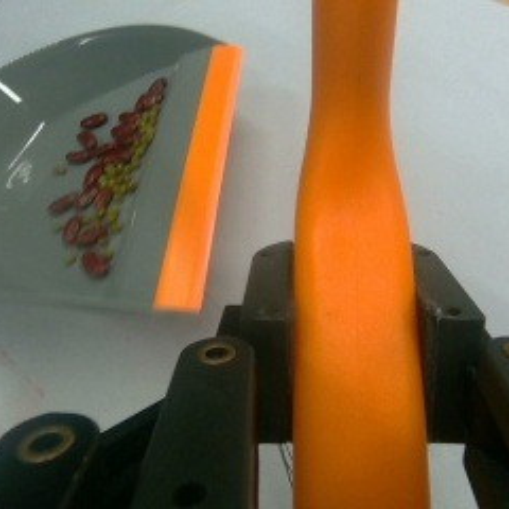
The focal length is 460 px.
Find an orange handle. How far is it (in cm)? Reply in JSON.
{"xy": [359, 427], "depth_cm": 7.3}
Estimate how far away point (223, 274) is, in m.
0.236
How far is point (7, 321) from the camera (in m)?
0.235
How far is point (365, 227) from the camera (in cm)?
9.1
